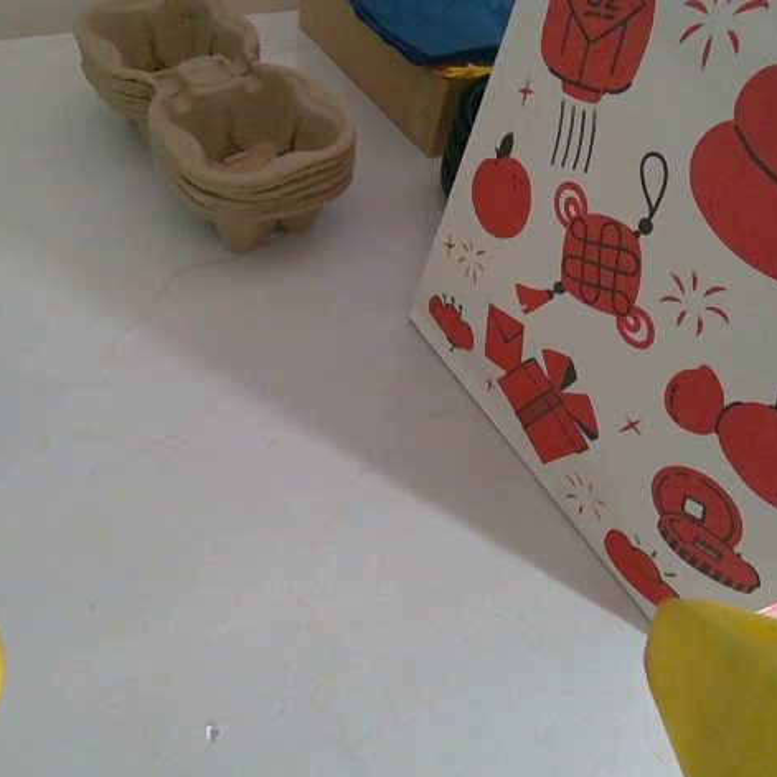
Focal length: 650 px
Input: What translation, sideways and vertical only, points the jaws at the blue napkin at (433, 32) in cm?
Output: right by 7.7, up by 10.4
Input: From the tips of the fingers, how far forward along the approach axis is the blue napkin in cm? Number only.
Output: 42.4
